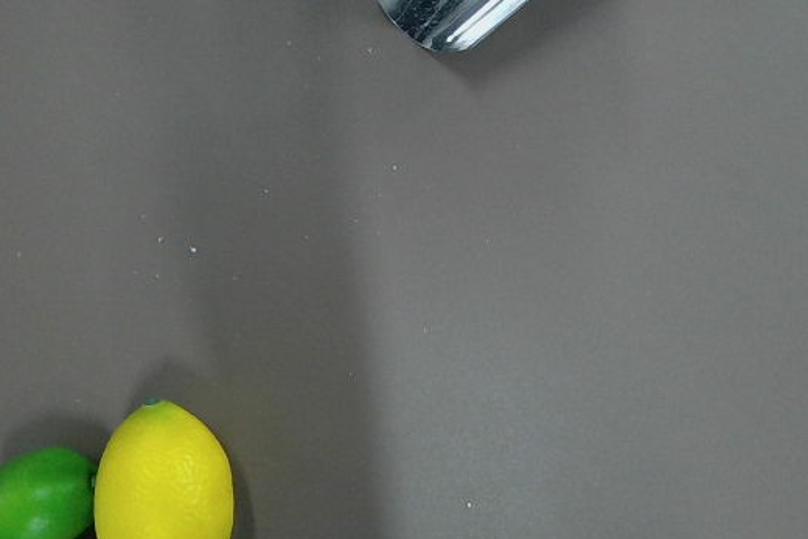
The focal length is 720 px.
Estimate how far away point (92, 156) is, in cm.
40.0
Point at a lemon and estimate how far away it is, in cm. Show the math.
Position in the image: (165, 474)
Edges: (97, 479), (230, 479)
Apparent size = 230 - 97 = 133 px
True size: about 6.3 cm
Depth = focal length * true size / apparent size = 720 * 6.3 / 133 = 34.1 cm
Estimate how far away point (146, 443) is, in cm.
34.7
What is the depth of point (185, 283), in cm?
39.5
